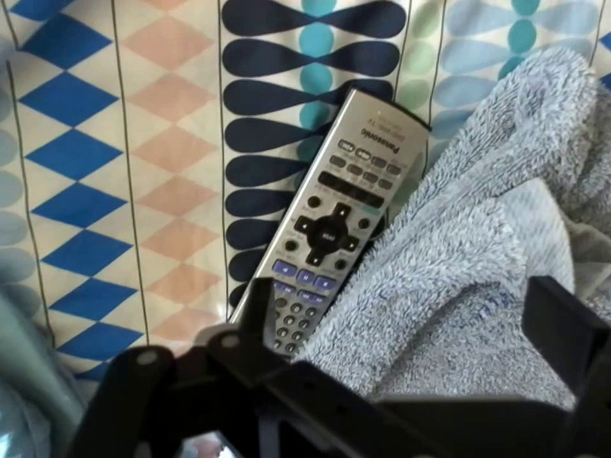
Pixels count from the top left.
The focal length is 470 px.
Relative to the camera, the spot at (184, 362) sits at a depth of 11.4 cm.
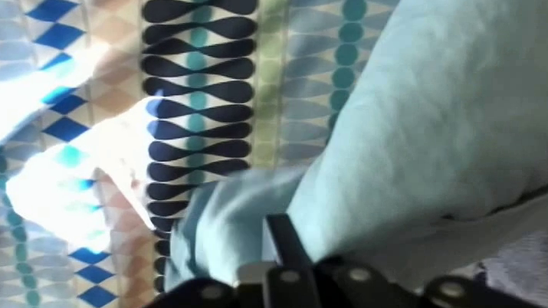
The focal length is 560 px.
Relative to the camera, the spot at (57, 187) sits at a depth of 49.4 cm.
